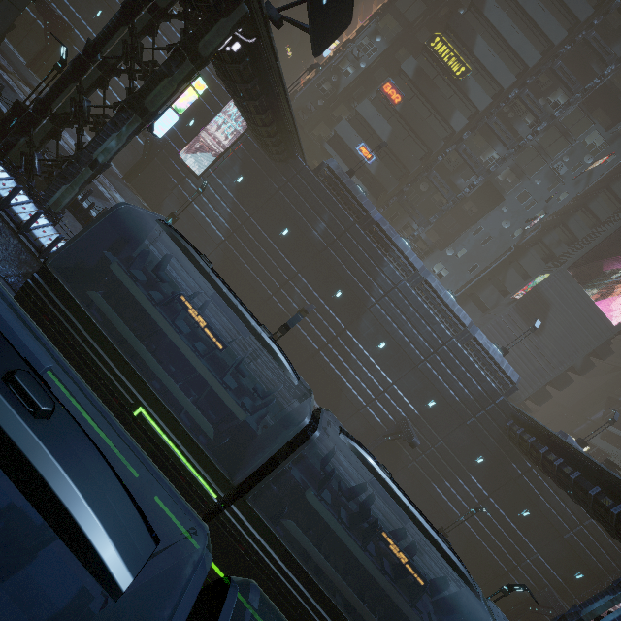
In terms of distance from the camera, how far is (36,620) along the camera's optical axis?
10.9 ft

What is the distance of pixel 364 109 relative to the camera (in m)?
32.9

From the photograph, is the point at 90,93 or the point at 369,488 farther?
the point at 369,488

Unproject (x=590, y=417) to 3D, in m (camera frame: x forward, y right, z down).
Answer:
(49.84, 44.94, 17.21)

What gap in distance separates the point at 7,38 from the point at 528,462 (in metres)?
56.0

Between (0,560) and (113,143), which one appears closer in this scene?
(0,560)

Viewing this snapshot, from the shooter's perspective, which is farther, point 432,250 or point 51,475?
point 432,250

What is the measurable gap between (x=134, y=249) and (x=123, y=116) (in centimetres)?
568

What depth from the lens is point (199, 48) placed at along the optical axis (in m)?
11.9

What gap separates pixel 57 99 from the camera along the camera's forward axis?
12.5 meters

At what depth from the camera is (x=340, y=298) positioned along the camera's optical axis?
83.0 ft

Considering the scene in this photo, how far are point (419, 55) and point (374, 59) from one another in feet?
15.6

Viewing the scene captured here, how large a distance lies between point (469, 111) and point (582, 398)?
52020 millimetres

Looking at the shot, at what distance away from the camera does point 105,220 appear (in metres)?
8.55

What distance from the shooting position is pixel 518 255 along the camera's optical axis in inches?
1447

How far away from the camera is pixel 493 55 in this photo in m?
31.3

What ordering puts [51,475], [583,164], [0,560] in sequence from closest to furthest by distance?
[51,475], [0,560], [583,164]

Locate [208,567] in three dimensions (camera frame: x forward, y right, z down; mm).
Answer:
(3455, -1139, 2856)

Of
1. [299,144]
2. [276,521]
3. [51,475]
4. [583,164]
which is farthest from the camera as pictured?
[583,164]

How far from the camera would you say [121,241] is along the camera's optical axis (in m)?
9.82

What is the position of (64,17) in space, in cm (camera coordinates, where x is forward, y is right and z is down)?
(2545, -2016, -2398)

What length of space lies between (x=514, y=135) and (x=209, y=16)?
3688 centimetres

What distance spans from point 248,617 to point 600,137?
49951 millimetres
